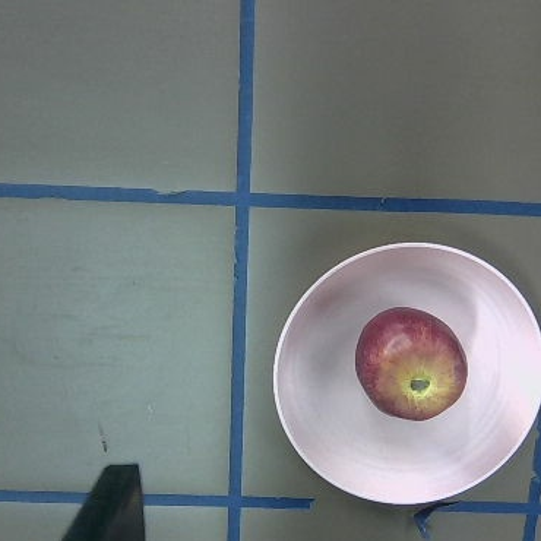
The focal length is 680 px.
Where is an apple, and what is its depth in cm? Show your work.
Pixel: (410, 356)
Edges: (377, 314), (442, 411)
Span in pixels = sqrt((442 - 377)^2 + (411 - 314)^2) = 117 px
Actual span: about 7.7 cm
Distance = focal length * actual span / span in pixels = 680 * 7.7 / 117 = 44.8 cm
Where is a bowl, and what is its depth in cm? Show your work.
Pixel: (383, 458)
Edges: (409, 243), (409, 503)
Span in pixels = 503 - 243 = 260 px
Actual span: about 19.5 cm
Distance = focal length * actual span / span in pixels = 680 * 19.5 / 260 = 51.0 cm
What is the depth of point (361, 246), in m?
0.495
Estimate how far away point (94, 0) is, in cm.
45.4
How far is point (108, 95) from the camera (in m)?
0.468
